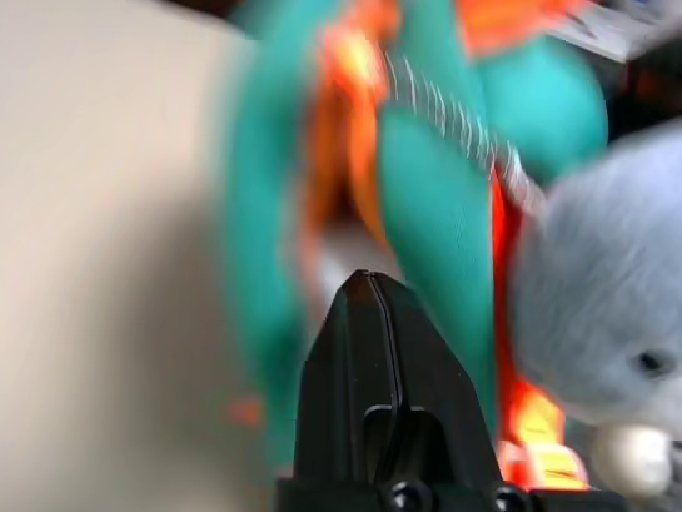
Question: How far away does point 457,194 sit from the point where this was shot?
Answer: 0.124 m

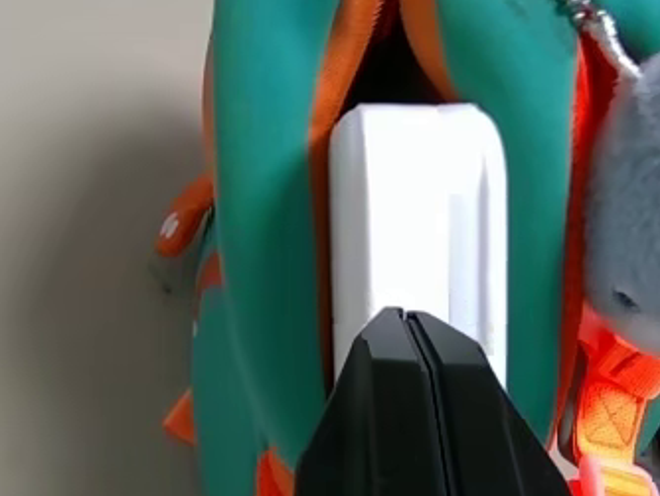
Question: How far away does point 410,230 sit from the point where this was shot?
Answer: 0.149 m

